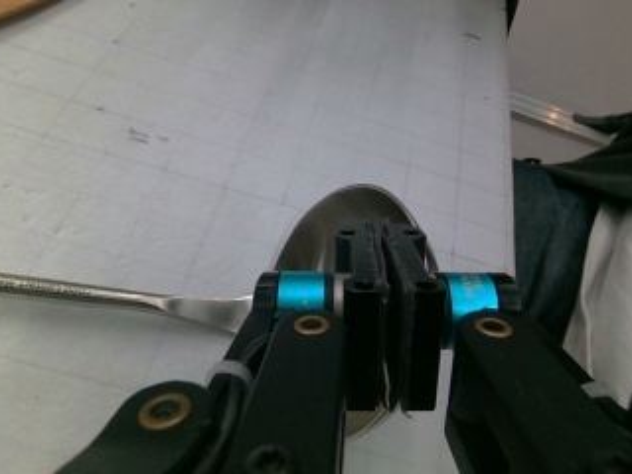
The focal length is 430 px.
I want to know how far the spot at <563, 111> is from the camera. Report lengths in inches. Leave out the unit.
49.2

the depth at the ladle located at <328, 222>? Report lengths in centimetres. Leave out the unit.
16.6

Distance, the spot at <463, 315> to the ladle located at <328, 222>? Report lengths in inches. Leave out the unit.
3.9

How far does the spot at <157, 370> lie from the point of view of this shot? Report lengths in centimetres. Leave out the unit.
13.4

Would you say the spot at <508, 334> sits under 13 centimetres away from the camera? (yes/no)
yes

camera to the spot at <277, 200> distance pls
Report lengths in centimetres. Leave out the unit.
17.3

